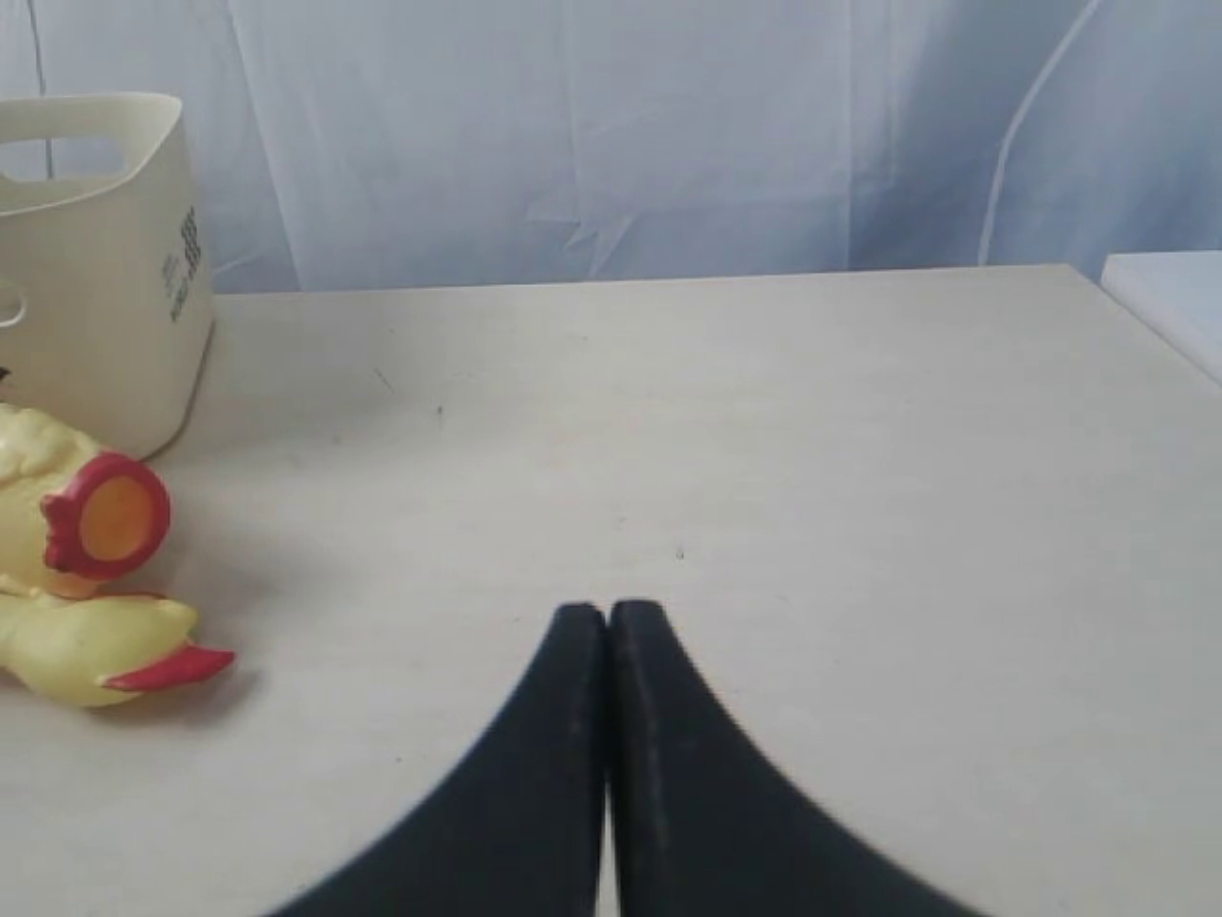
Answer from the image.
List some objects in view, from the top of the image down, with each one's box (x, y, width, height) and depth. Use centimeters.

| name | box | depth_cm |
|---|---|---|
| beige plastic basket | [0, 94, 212, 363] | 46.5 |
| yellow plush toy | [0, 403, 233, 304] | 35.5 |

